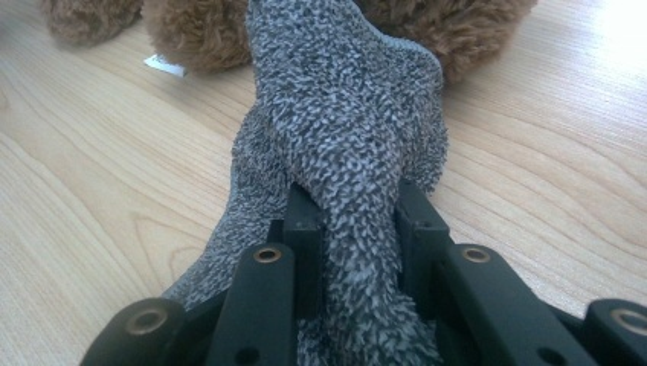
Operator: Give me the direct distance from the spot at pixel <217, 66> to the grey sock located at <342, 122>. Report lengths in inches.
Robot: 5.1in.
Operator: How far does the camera sit from the grey sock located at <342, 122> (inches)?
Robot: 3.4in.
Operator: What's the depth to the spot at pixel <80, 170> (inches)?
Robot: 6.7in.
Operator: For my depth test, please say which of the spot at pixel <585, 80> and the spot at pixel <505, 194> is the farther object.
Robot: The spot at pixel <585, 80>.
Operator: Straight-line distance, the spot at pixel <324, 73> to the spot at pixel <458, 95> (inches)?
Robot: 3.9in.
Operator: Need the closer of the spot at pixel <217, 66> and the spot at pixel <41, 60> to the camera.
Robot: The spot at pixel <217, 66>.
Operator: I'd like the distance from the camera to the spot at pixel <458, 95>. Report lengths in inches.
Robot: 6.5in.
